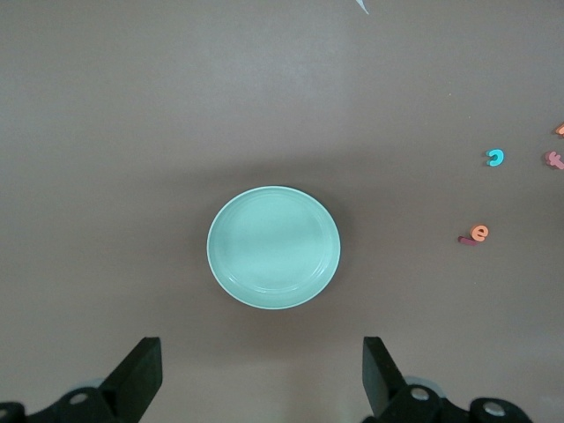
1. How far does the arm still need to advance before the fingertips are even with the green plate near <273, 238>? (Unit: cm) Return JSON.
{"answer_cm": 35.8}
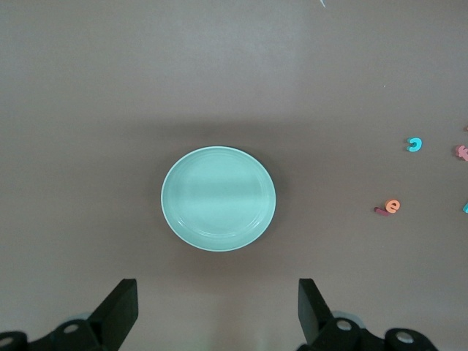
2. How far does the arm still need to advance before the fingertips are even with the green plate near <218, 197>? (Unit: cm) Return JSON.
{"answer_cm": 34.4}
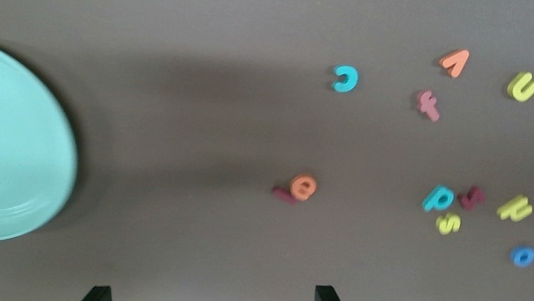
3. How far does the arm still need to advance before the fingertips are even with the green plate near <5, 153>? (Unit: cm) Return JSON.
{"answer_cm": 18.3}
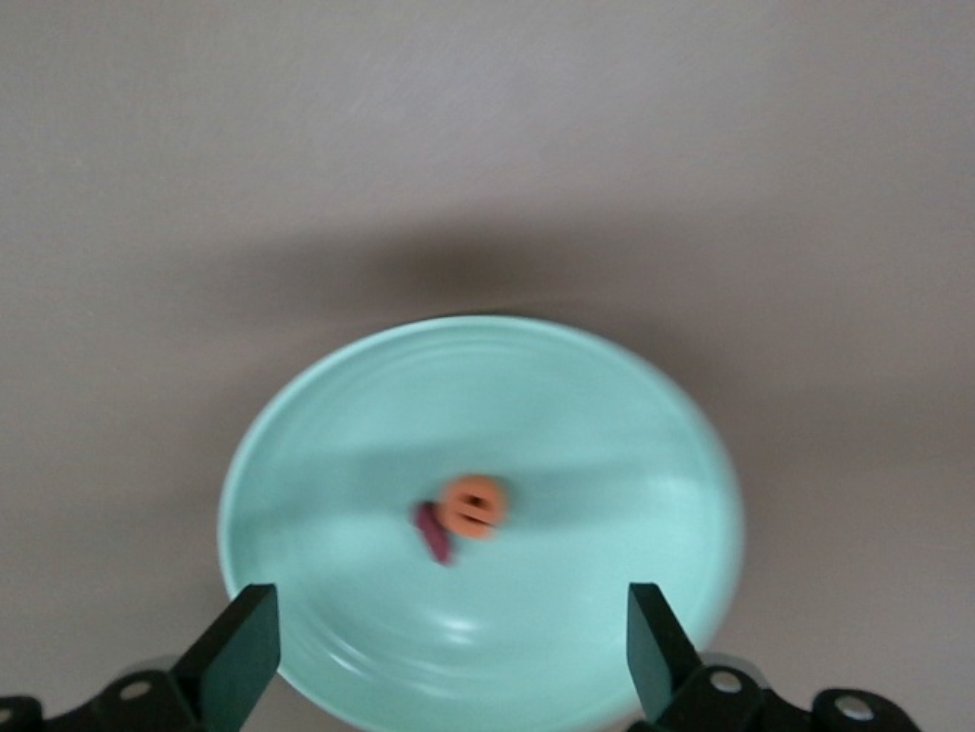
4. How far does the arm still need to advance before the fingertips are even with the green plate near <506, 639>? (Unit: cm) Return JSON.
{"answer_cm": 9.2}
